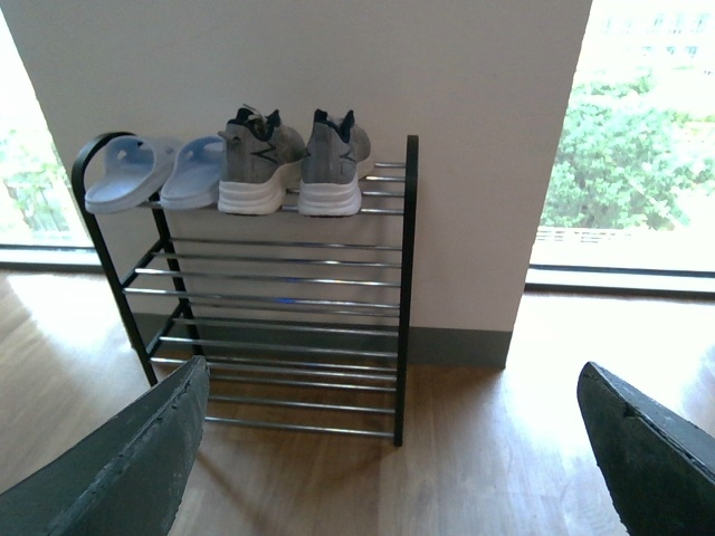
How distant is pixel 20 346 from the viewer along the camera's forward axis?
1.283 metres

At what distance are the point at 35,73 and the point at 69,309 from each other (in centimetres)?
97.8

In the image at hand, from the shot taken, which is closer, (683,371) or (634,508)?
(634,508)

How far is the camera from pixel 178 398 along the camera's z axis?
3.29 inches

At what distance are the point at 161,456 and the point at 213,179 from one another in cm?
59.9

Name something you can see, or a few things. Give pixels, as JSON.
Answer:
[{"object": "rack", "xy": [269, 303]}]

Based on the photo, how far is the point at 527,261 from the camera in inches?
30.18

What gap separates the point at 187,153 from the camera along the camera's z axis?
2.069 feet

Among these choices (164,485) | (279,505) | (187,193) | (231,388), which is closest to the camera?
(164,485)

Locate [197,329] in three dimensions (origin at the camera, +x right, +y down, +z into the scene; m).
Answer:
(-0.362, 0.129, 1.004)

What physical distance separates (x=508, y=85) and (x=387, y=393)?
64.6 cm

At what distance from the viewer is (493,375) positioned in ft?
3.311

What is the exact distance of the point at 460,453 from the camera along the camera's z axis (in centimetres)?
85.7

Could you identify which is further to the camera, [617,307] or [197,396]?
[617,307]

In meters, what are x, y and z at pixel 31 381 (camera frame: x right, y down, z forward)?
(-0.870, 0.289, 1.177)

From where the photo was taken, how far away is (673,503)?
0.239 feet

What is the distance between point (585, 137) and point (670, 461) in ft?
3.804

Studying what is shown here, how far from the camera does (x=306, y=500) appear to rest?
2.556 feet
